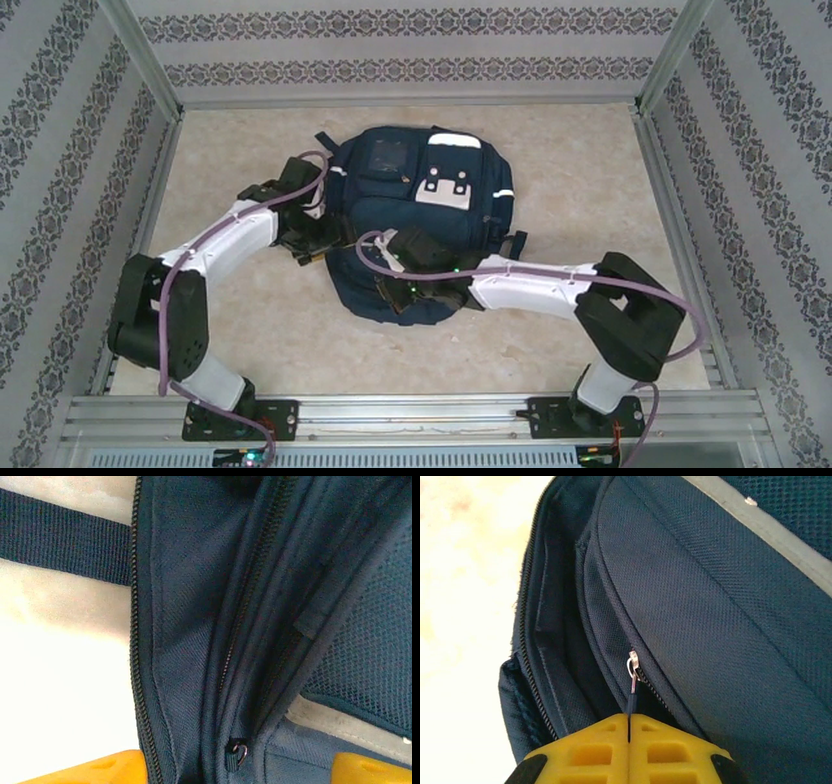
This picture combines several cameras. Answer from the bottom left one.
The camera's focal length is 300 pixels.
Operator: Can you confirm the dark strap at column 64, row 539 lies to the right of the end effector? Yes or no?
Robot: No
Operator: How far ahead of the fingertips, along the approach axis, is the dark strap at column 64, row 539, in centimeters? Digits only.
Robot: 5.6
